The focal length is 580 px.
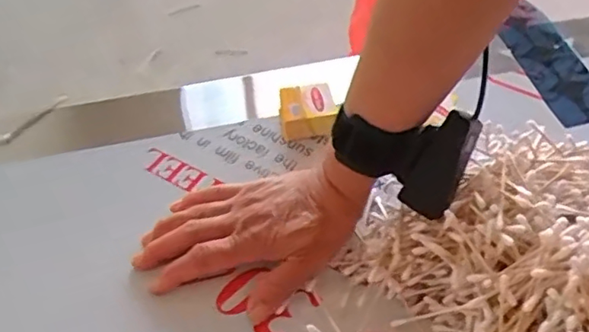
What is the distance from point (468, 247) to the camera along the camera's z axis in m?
0.370

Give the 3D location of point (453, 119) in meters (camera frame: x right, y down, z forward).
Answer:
(0.101, -0.029, 0.370)

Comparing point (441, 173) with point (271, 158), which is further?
point (271, 158)

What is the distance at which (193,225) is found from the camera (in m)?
0.418

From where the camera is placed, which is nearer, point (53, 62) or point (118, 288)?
point (118, 288)

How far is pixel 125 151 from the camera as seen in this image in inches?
19.72

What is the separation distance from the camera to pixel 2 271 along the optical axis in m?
0.520

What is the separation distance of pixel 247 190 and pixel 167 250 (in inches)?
2.88

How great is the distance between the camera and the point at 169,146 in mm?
494

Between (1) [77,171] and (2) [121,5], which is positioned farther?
(2) [121,5]

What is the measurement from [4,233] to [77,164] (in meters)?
0.090

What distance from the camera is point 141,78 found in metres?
1.284

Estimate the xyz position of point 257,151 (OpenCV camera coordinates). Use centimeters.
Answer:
(-3.1, -1.3, 49.2)

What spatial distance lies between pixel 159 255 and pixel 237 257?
0.061 meters

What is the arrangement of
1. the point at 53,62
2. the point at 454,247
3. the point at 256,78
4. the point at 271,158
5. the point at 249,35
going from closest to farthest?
the point at 454,247 < the point at 271,158 < the point at 256,78 < the point at 53,62 < the point at 249,35

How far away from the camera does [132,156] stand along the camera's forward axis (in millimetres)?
503

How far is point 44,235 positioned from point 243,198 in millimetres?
210

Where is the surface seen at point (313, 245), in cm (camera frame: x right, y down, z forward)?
(1.3, 5.4, 39.7)

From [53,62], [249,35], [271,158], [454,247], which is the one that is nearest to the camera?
[454,247]

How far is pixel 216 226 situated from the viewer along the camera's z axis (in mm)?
416

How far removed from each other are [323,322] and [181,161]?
0.180m

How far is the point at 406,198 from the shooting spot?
0.392m

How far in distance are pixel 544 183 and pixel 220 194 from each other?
23.0 centimetres
